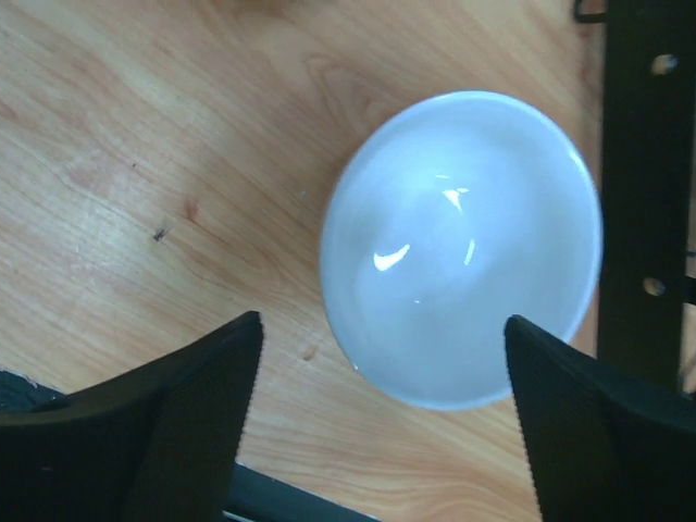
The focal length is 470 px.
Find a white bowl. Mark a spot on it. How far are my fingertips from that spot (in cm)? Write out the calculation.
Where the fingertips would meet: pixel (381, 324), depth ≈ 14.9 cm
White bowl: pixel (462, 236), depth ≈ 21.8 cm
Forward = object depth - fingertip depth = 21.8 - 14.9 = 6.9 cm
Right of the fingertips ≈ 3.7 cm
Down from the fingertips ≈ -3.2 cm
Total distance = √(forward² + right² + down²) = √(6.9² + 3.7² + (-3.2)²) = 8.5 cm
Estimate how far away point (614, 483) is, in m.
0.078
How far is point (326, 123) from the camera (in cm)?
20.3
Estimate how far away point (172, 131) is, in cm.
18.2
